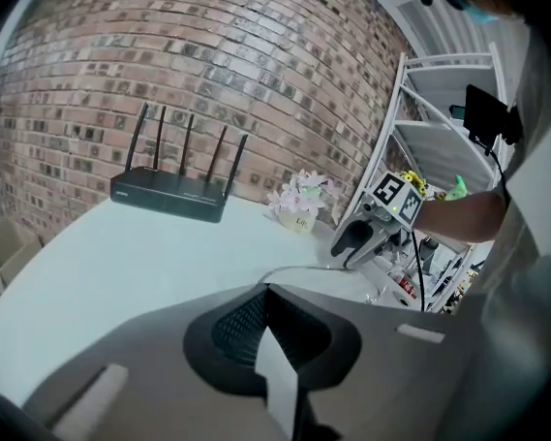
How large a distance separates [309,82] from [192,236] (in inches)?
26.45

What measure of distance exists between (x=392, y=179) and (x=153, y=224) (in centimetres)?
44.1

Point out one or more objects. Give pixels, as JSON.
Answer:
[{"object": "thin pale sheet", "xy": [280, 387]}]

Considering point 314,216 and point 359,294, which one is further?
point 314,216

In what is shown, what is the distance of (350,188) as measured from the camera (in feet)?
2.473

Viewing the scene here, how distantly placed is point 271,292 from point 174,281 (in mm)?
130

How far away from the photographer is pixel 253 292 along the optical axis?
98 mm

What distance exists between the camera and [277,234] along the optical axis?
1.318 ft

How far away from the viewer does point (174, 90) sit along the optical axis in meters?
0.301

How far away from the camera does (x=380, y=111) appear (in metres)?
0.604

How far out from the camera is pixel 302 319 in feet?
0.241

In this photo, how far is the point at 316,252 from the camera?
0.394 metres

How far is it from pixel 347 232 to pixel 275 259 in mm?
163

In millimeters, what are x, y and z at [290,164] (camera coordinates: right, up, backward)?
(61, 229, -571)

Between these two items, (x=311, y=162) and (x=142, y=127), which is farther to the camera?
(x=311, y=162)

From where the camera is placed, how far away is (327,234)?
1.971 feet

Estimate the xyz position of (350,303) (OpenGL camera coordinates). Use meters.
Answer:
(0.042, -0.046, -0.072)

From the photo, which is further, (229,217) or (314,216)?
(314,216)
